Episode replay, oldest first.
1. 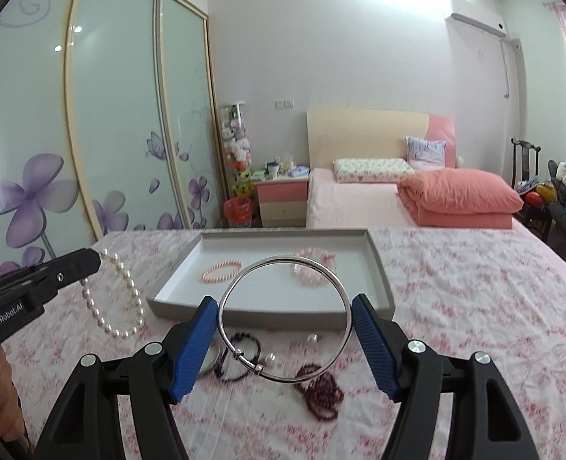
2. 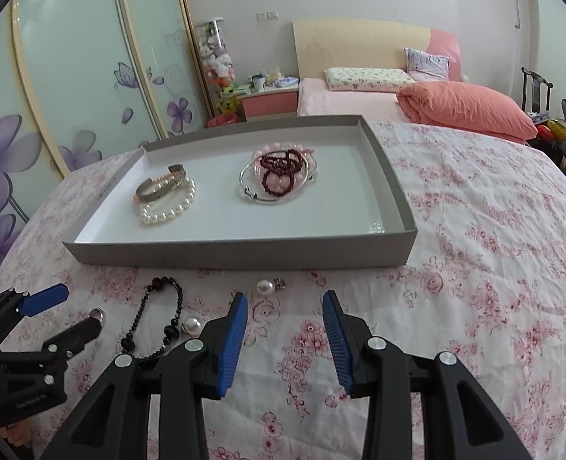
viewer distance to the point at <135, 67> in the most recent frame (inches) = 41.2
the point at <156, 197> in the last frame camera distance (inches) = 9.6
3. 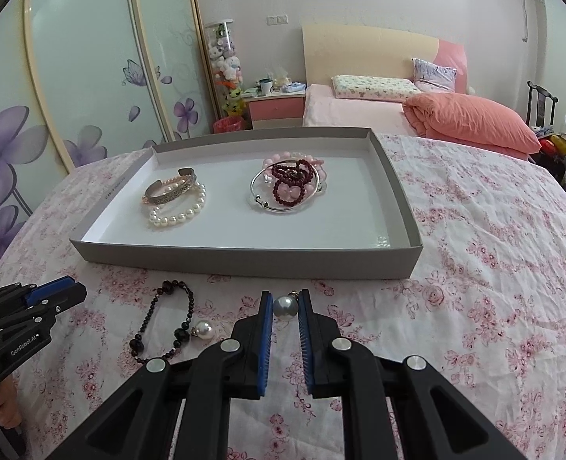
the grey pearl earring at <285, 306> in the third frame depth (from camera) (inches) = 4.7
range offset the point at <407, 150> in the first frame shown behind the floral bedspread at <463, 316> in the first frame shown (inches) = 67.6
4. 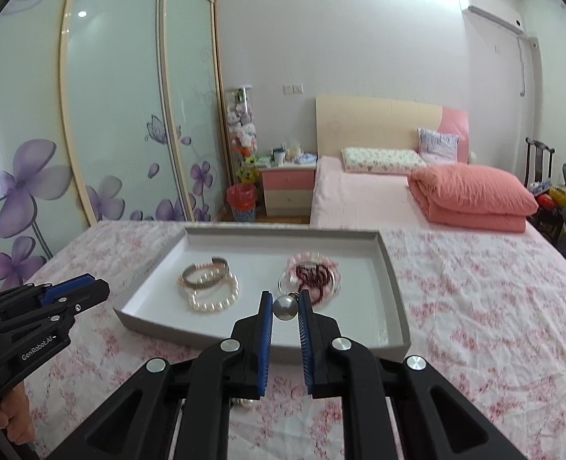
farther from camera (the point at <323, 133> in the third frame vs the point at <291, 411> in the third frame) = point at <323, 133> in the third frame
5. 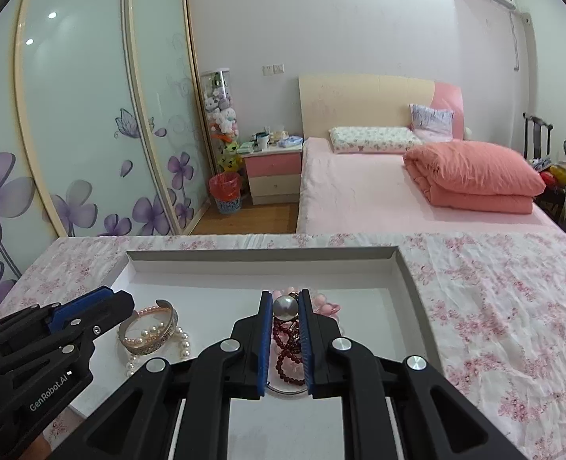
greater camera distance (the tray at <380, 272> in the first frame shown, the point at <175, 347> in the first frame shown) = tray at <380, 272> in the first frame shown
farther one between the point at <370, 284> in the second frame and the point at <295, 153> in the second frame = point at <295, 153> in the second frame
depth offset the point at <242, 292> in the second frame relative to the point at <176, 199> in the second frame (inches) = -3.5
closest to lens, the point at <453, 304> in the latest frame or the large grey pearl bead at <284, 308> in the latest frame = large grey pearl bead at <284, 308> in the latest frame
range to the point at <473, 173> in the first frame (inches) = 42.0
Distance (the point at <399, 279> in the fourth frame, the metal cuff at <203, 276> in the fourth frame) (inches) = 10.5
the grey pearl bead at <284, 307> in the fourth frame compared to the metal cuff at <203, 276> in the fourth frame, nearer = grey pearl bead
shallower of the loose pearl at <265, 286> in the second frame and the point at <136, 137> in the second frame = loose pearl at <265, 286> in the second frame
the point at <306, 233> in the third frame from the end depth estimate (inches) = 8.1
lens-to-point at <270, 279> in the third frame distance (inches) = 6.9
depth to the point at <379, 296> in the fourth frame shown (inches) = 10.8
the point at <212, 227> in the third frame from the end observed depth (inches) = 8.7
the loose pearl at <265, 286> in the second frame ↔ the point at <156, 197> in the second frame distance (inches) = 6.9
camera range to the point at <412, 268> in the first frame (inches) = 14.0
